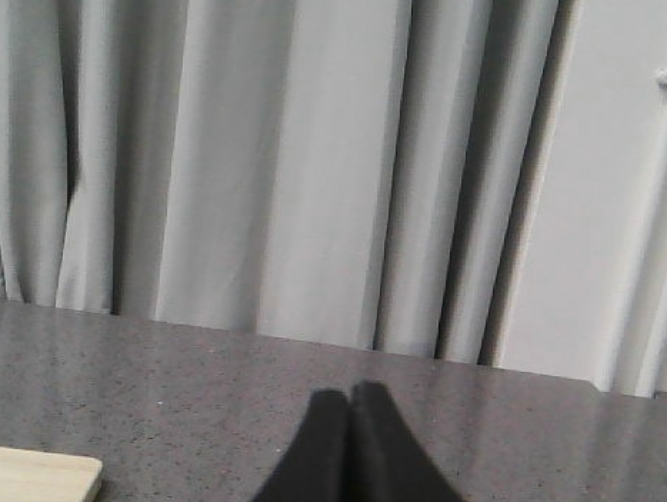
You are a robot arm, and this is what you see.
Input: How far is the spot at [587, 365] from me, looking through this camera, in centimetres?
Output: Approximately 81.0 cm
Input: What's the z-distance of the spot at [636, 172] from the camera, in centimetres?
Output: Approximately 74.9 cm
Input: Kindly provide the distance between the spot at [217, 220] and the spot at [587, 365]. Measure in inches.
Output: Approximately 18.0 in
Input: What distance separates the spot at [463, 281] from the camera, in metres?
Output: Approximately 0.791 m
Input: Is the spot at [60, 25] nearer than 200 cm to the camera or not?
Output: Yes
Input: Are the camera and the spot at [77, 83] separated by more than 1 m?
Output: No
